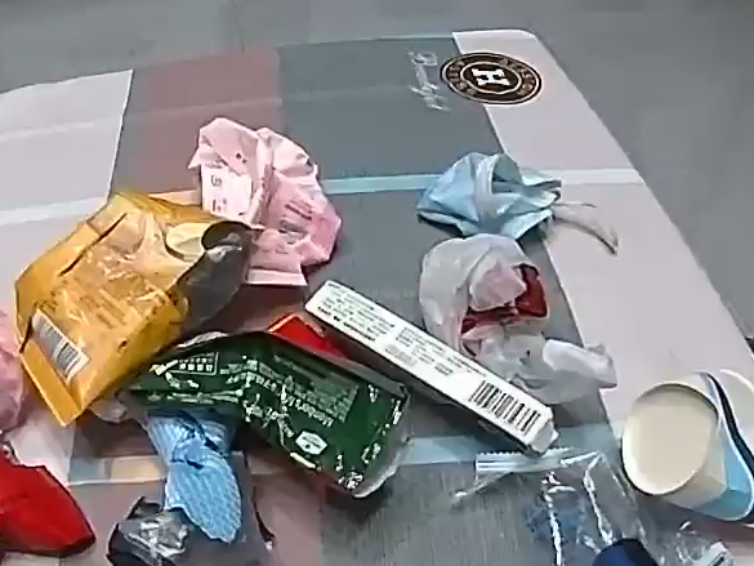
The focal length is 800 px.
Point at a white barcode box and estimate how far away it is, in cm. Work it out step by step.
Pixel: (429, 361)
Edge pixels: (312, 295), (555, 439)
Span in the image = √((555 - 312)² + (439 - 295)²) = 282 px
Real span ≈ 13.9 cm
Distance from the camera = focal length · real span / span in the image = 800 · 13.9 / 282 = 39.4 cm
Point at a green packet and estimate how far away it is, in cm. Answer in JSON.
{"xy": [281, 400], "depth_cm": 34.3}
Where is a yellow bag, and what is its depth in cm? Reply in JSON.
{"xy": [107, 297], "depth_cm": 37.1}
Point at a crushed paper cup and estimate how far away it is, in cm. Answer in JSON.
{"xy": [706, 451], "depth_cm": 28.5}
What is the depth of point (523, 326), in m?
0.373
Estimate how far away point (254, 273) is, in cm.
42.3
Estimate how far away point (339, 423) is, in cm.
32.7
